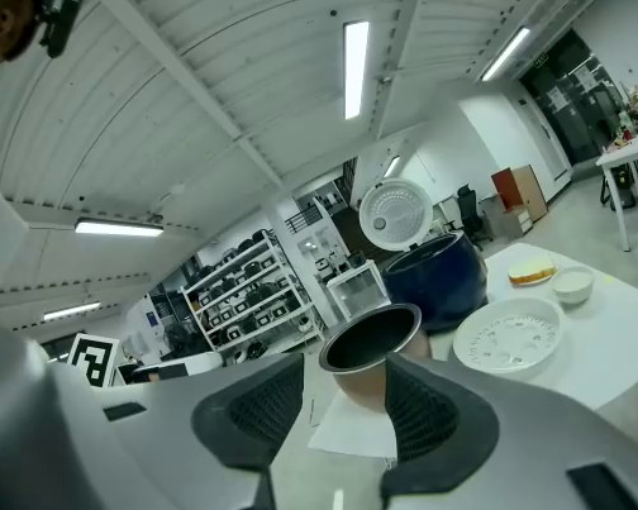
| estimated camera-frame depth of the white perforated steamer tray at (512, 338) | 24cm |
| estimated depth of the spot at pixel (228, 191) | 301cm |
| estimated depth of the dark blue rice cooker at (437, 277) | 38cm |
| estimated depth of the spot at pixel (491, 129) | 207cm |
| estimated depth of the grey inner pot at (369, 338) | 45cm |
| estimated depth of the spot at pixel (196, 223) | 333cm |
